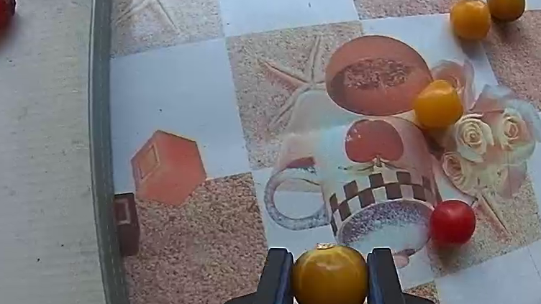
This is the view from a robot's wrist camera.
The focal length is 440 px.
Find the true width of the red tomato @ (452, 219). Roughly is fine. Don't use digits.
Two centimetres.
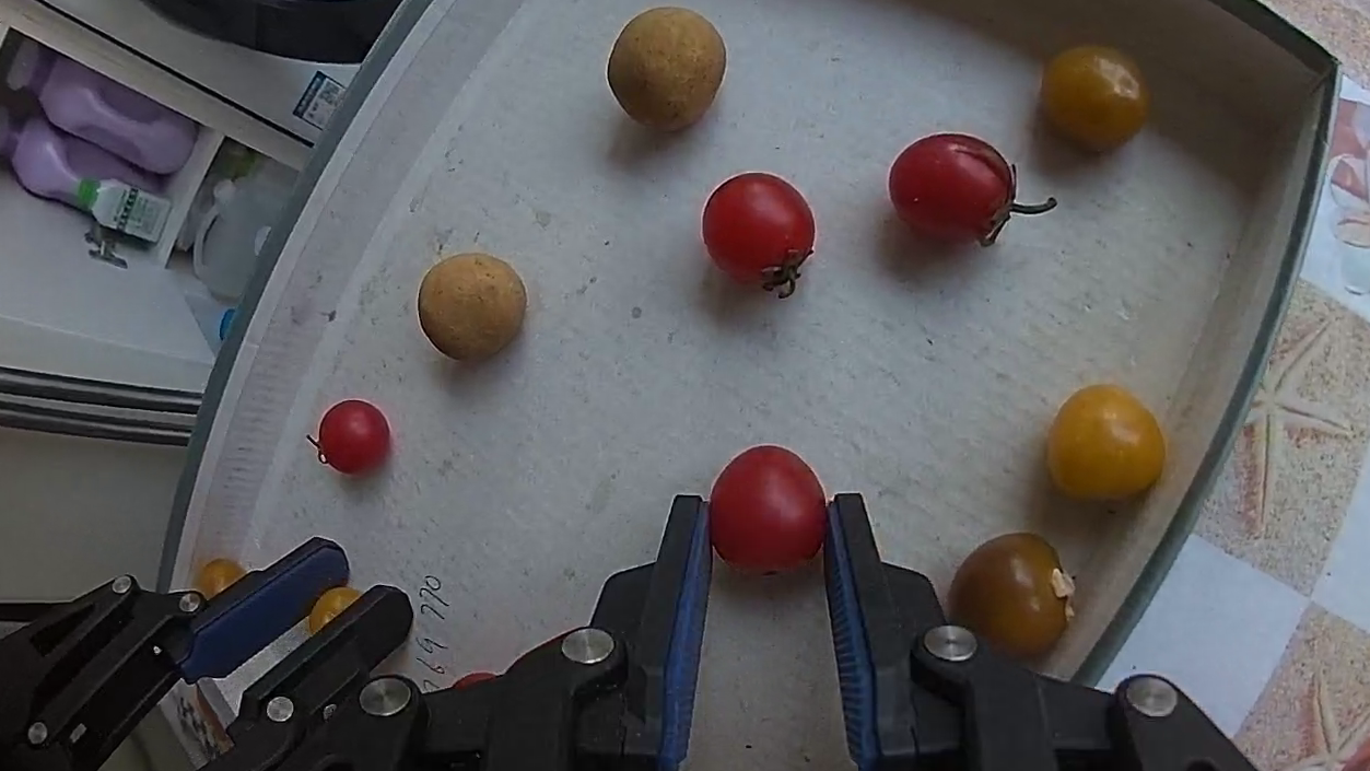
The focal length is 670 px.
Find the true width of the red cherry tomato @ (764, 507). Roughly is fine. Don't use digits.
Two centimetres.
